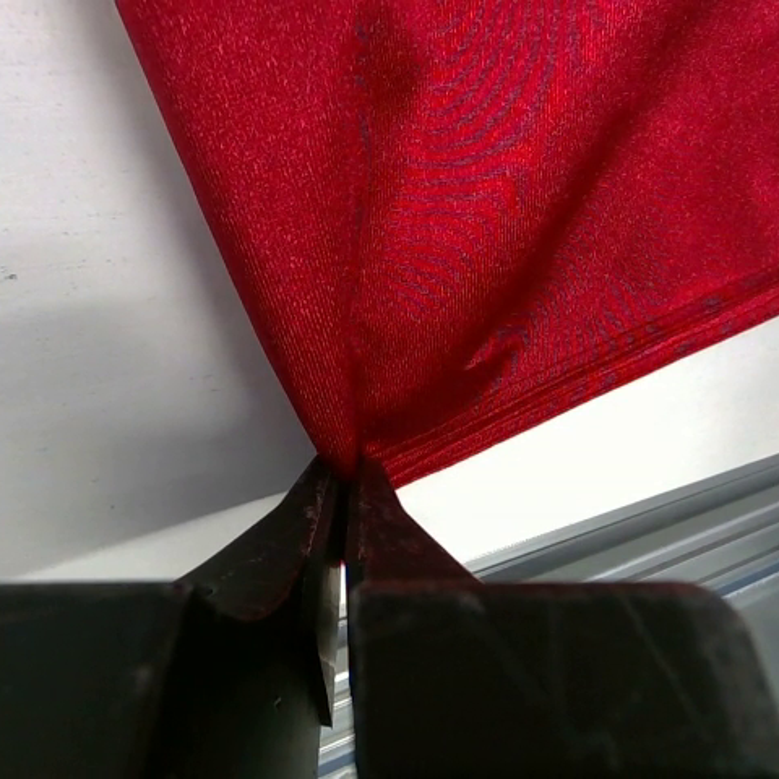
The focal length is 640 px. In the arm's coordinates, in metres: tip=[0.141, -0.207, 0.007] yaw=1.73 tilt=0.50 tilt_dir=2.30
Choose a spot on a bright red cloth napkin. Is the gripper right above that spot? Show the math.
Bright red cloth napkin: at (486, 210)
Where the gripper would land: (344, 462)
Error right in the picture ≈ 0.031 m
Error up in the picture ≈ 0.058 m
Picture right, in the arm's axes = (cos(yaw), sin(yaw)) = (cos(1.73), sin(1.73)) = (-0.159, 0.987)
Picture up, in the arm's axes = (-sin(yaw), cos(yaw)) = (-0.987, -0.159)
Move = error right × picture right + error up × picture up = 0.031 × (-0.159, 0.987) + 0.058 × (-0.987, -0.159) = (-0.062, 0.021) m
Goal = tip + move = (0.141, -0.207) + (-0.062, 0.021) = (0.079, -0.186) m
Distance to move = √((-0.062)² + 0.021²) = 0.065 m
Lined up (within 0.02 m)? 0.065 ≥ 0.02, so no
